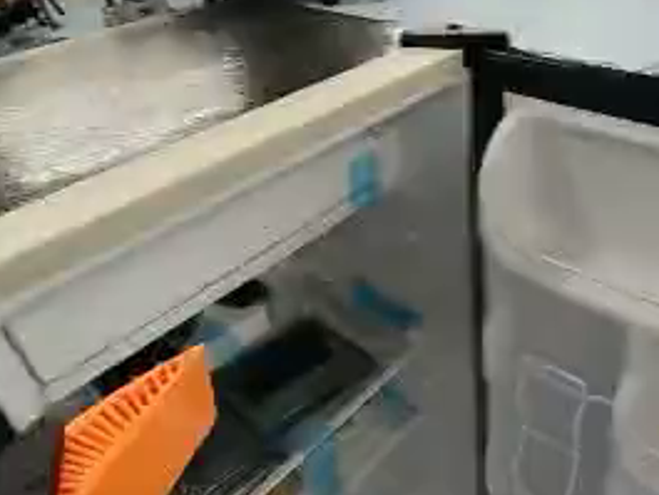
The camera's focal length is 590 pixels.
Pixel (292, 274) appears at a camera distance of 36.4 in.
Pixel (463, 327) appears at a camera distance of 27.3 in.
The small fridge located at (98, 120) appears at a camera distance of 18.5 in.
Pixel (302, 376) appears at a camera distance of 30.9 in.
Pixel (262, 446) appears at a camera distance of 27.5 in.
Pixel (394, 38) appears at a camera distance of 21.8 in.
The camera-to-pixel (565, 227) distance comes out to 20.0 in.
